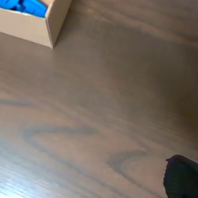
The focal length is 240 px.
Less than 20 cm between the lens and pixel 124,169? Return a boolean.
False

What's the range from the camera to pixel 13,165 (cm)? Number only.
35.9

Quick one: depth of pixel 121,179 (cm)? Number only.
37.3

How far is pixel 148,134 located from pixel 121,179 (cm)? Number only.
7.7

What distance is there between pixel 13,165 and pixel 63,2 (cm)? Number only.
26.2

